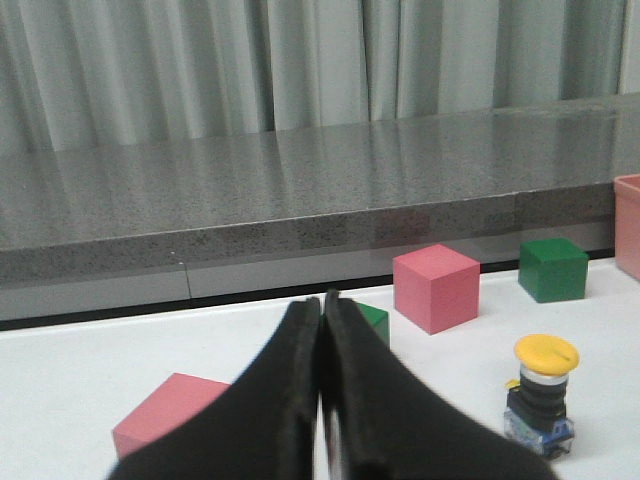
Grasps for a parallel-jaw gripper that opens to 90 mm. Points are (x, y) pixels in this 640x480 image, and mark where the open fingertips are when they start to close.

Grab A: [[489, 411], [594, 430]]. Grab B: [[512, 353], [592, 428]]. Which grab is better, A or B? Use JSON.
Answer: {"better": "B", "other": "slips"}

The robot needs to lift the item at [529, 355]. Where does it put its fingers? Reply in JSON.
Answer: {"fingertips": [[495, 375], [594, 395]]}

